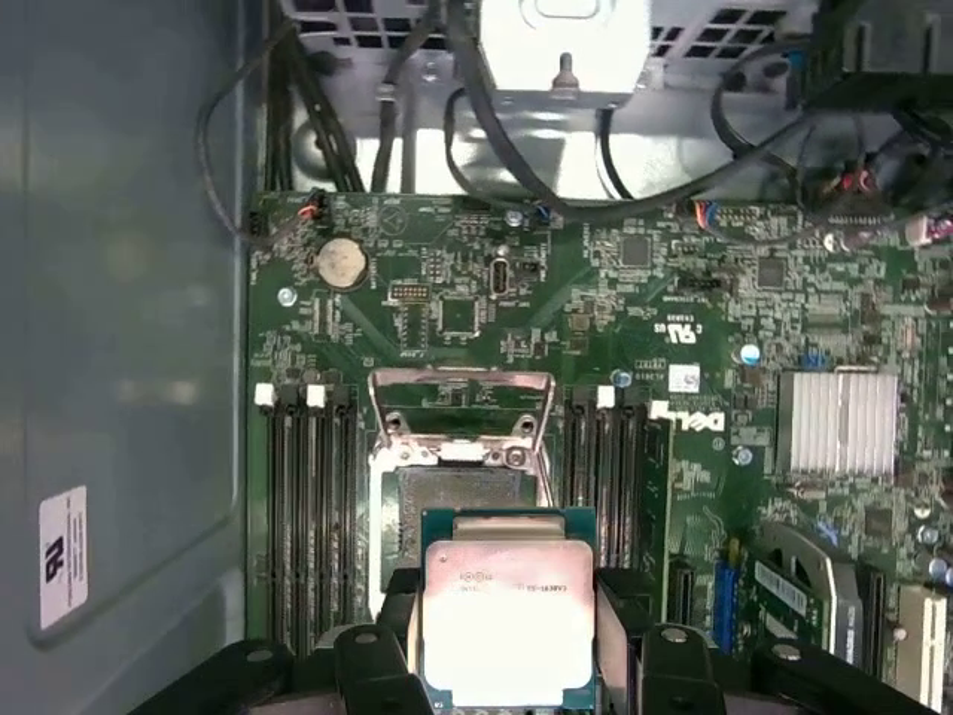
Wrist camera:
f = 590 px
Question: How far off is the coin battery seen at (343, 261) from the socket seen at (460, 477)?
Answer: About 10.2 cm.

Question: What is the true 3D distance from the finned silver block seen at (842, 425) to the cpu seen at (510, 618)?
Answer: I get 17.8 cm.

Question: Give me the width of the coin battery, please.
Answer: My estimate is 2.2 cm.

